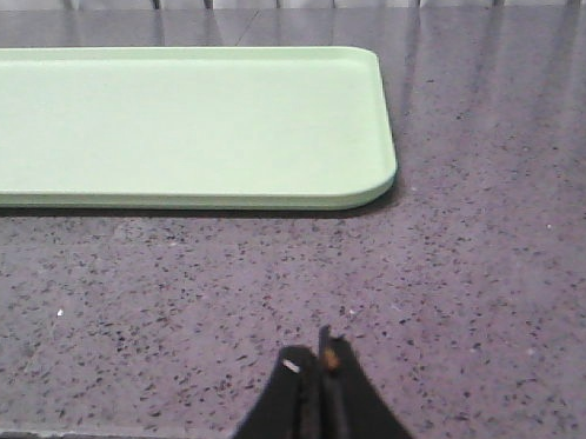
Query: Between point [307, 414] and the rectangular light green tray near [158, 120], how far is it?
A: 721mm B: 331mm C: 152mm D: 70mm
Result: B
Query: Work out whether the rectangular light green tray near [158, 120] or point [307, 414] is the more distant one.
A: point [307, 414] B: the rectangular light green tray near [158, 120]
Result: B
Query: Estimate, in the real 3D scene, the distance from point [207, 317] to point [187, 252].
A: 135mm B: 80mm C: 47mm D: 229mm
Result: C
